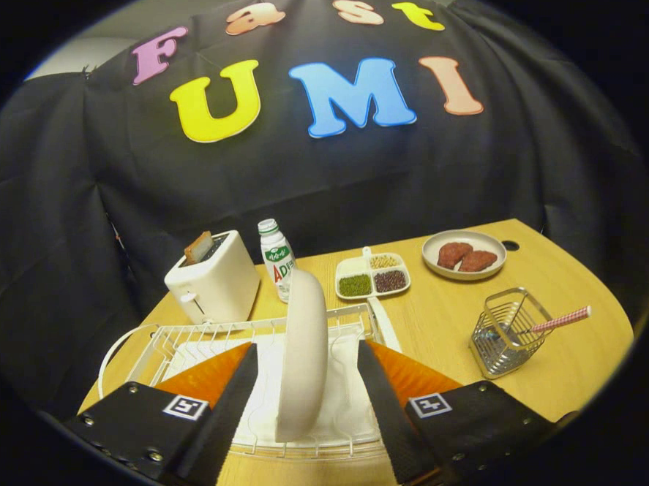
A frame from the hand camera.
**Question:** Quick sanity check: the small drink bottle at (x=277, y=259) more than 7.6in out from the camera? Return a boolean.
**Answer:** true

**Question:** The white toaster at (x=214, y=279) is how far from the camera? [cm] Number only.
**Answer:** 36.9

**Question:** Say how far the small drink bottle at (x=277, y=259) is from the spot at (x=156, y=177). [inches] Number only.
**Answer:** 24.3

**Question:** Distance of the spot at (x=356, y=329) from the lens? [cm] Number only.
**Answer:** 35.3

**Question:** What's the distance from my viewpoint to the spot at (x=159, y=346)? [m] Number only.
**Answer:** 0.365

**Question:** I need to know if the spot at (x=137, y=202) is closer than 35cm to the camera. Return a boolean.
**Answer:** false

